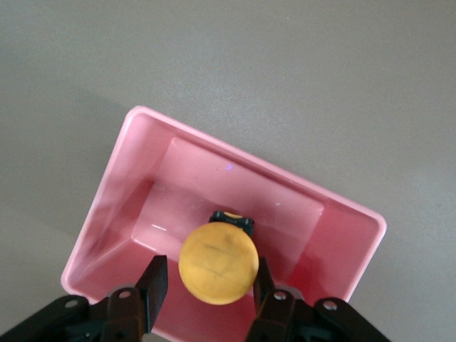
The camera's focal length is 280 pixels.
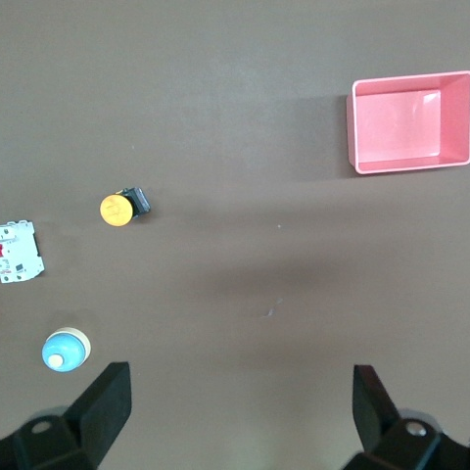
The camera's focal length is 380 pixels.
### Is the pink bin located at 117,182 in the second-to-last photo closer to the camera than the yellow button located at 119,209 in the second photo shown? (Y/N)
Y

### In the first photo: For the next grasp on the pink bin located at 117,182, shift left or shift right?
left

